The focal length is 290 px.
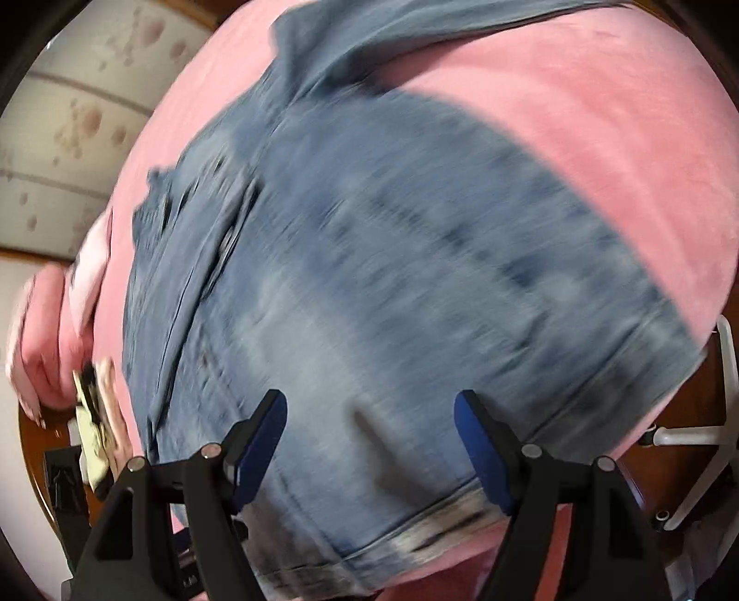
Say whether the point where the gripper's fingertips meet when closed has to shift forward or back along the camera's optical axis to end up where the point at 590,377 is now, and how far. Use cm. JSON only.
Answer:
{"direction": "back", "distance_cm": 4.0}

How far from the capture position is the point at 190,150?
1.038 feet

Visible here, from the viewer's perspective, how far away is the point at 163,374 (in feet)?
0.873

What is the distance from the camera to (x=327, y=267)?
0.163 metres

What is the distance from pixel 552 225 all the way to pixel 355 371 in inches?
4.72

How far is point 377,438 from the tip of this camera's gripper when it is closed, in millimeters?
27

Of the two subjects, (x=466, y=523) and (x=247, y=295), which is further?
(x=247, y=295)

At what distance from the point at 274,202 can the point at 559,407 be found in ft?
0.699

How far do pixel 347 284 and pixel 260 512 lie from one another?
19.2 cm

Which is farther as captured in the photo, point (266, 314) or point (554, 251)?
point (266, 314)

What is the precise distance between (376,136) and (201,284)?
0.644 feet

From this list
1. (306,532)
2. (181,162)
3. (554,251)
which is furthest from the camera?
(181,162)

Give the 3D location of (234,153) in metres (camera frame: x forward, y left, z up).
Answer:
(0.238, 0.142, 0.174)

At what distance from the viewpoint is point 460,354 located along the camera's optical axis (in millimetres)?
122

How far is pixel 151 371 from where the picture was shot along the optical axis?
0.953 ft

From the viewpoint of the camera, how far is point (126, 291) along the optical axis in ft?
1.324

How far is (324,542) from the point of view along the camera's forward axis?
146mm

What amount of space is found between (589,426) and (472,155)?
0.143m

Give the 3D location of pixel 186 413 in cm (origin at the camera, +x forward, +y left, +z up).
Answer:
(23.2, 18.4, -9.6)

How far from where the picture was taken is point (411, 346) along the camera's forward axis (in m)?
0.134

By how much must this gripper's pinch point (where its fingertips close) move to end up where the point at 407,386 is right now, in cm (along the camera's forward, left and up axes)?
(0.3, -1.7, 0.4)

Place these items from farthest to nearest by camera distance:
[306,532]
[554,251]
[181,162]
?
[181,162] > [306,532] > [554,251]

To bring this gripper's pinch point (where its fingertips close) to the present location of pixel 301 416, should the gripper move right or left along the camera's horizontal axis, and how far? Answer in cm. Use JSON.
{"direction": "left", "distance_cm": 4.2}

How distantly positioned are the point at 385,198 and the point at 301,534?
0.231 meters

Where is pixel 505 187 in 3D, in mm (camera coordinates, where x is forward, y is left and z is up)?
(116, -66, 63)

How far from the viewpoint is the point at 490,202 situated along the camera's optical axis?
119 millimetres

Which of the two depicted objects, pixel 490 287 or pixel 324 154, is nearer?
pixel 490 287
